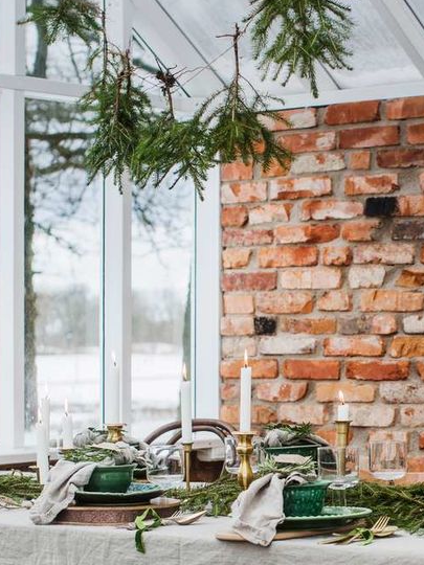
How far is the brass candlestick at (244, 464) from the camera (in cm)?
312.9
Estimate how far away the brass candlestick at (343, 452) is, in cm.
340.2
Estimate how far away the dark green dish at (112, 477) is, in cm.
339.3
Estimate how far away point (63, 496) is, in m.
3.281
